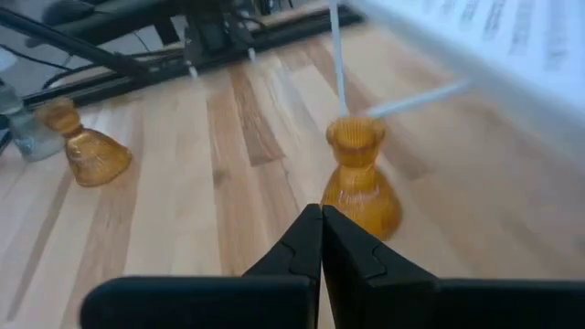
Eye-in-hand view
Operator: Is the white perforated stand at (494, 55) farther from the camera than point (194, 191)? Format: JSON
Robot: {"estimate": false}
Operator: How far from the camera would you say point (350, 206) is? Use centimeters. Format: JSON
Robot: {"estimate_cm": 22.6}
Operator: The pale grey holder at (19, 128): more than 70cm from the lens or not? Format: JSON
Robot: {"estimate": false}
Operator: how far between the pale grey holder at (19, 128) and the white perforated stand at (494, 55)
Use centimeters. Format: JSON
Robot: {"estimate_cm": 53.1}
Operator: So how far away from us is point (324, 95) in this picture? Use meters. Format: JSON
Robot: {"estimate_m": 0.393}
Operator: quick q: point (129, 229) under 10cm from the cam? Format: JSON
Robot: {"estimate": false}
